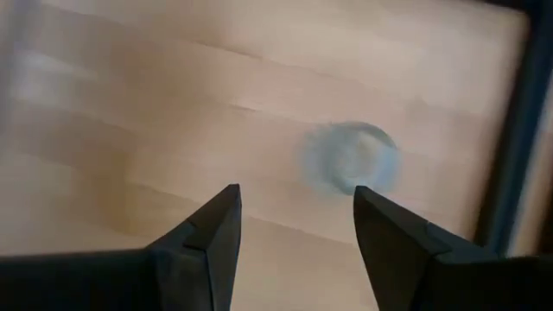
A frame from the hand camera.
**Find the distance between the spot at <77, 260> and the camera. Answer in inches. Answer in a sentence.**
From the lens, the spot at <77, 260> is about 1.4 inches away.

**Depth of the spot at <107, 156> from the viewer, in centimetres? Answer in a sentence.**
Looking through the camera, the spot at <107, 156> is about 26.1 centimetres away.

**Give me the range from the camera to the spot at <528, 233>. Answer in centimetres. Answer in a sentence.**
The range from the camera to the spot at <528, 233> is 23.3 centimetres.

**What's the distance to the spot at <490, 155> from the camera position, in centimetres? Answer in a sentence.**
In this image, the depth of the spot at <490, 155> is roughly 24.4 centimetres.

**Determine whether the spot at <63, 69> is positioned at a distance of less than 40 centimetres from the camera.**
yes

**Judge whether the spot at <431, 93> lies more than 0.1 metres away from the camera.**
yes

